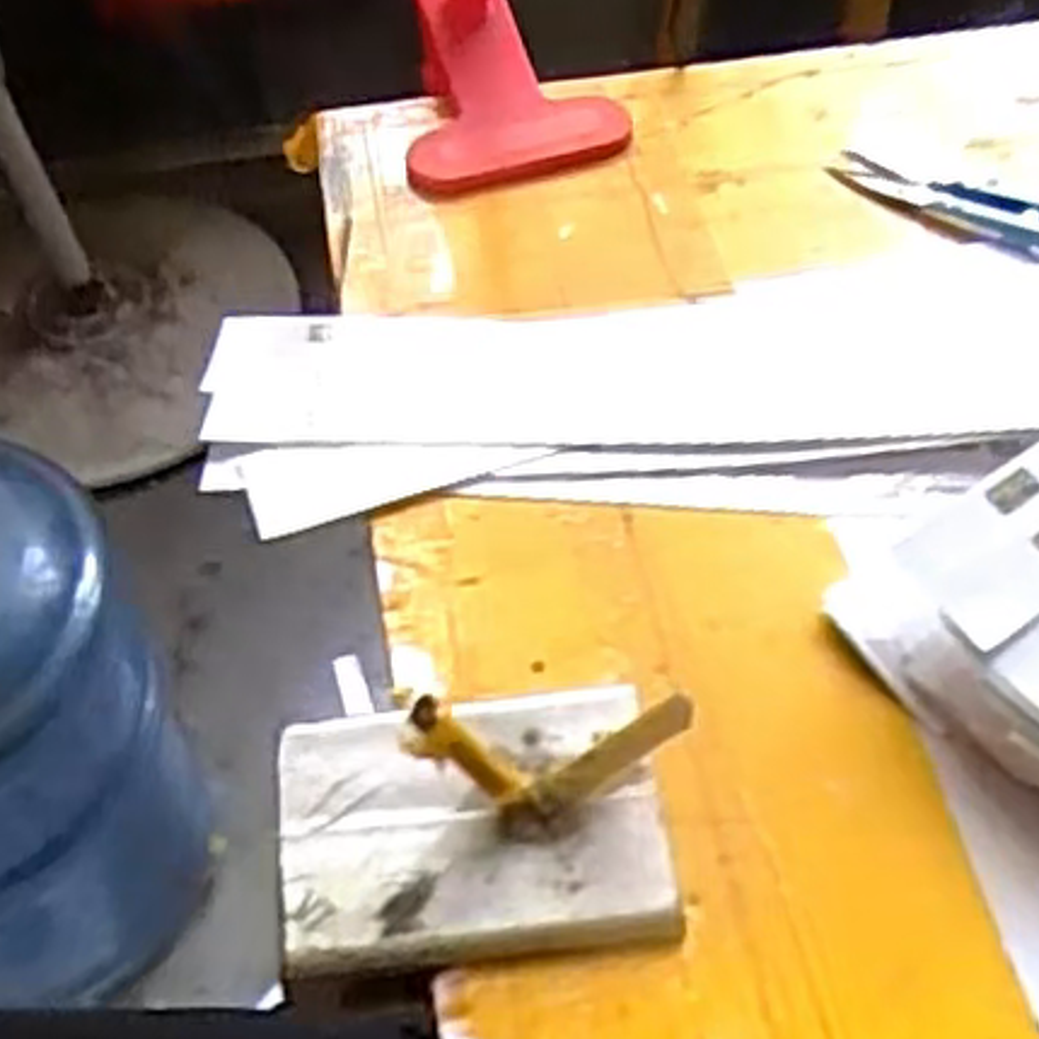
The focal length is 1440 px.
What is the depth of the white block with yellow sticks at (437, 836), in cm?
29.6
